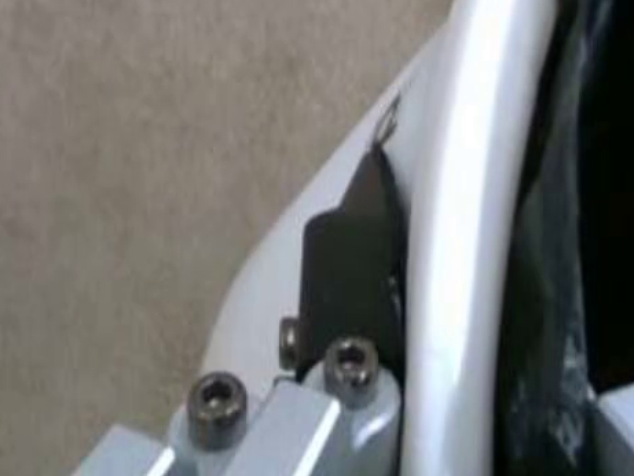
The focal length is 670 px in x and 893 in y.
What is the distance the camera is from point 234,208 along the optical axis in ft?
1.846

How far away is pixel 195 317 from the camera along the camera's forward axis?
1.732 ft

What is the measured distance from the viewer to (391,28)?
68.2 cm

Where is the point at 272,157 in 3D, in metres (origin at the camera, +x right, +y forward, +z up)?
(-0.037, 0.589, 0.054)

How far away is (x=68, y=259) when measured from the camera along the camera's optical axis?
1.637ft

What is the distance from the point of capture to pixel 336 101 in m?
0.632

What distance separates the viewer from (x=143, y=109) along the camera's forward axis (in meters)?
0.551

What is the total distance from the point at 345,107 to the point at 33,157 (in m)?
0.275

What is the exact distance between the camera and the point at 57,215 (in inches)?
19.80

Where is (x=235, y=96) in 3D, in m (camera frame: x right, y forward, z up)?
(-0.070, 0.588, 0.093)

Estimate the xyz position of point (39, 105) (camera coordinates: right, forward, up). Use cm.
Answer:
(-21.1, 51.7, 7.7)

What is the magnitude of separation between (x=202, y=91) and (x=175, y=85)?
0.024 meters

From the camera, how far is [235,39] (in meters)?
0.602

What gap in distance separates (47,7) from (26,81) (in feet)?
0.174

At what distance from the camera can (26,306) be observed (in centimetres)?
48.0
